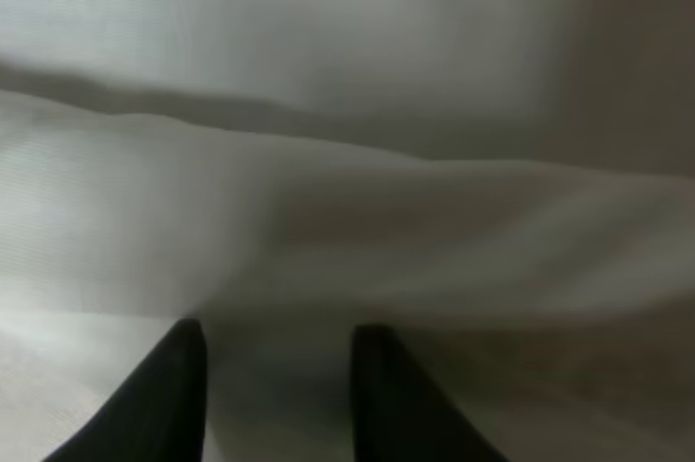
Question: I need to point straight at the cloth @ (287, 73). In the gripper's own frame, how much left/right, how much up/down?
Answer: right: 0.1 in and up: 1.6 in

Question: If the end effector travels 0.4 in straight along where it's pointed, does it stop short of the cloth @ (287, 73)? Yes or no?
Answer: yes

